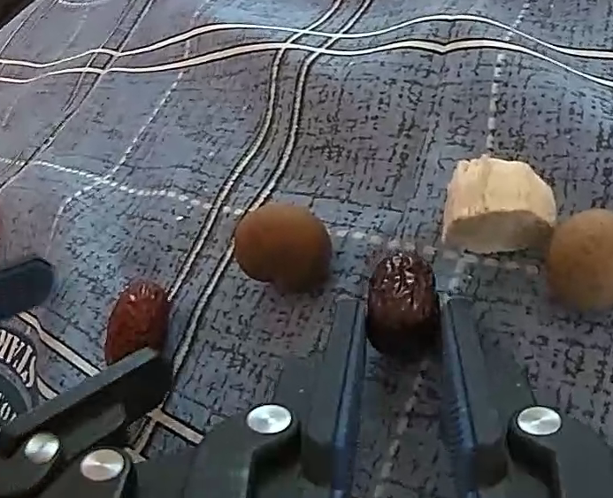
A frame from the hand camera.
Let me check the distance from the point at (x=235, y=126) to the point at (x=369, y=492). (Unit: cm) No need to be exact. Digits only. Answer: 14
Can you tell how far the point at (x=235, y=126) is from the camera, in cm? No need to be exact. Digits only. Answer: 20
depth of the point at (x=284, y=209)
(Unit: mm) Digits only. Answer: 144
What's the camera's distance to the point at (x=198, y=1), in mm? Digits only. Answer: 270
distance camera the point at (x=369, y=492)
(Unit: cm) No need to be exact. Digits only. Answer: 11
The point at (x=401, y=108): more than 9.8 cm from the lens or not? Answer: Yes
